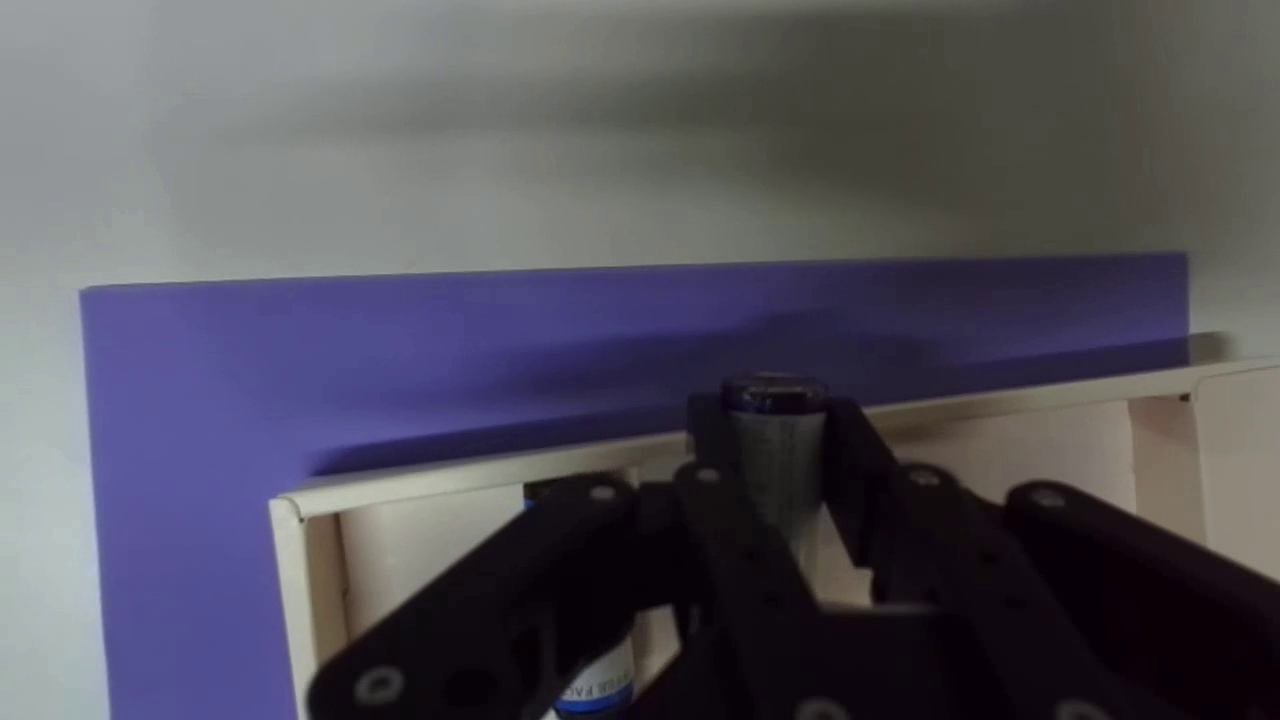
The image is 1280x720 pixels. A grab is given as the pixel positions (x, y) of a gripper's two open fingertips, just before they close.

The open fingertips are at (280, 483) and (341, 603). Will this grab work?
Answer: No

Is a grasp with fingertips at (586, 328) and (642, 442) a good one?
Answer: No

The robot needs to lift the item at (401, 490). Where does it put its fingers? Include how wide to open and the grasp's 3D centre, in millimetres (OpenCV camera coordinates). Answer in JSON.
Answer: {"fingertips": [[428, 408], [490, 523]], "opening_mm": 36, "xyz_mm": [-51, 28, 202]}

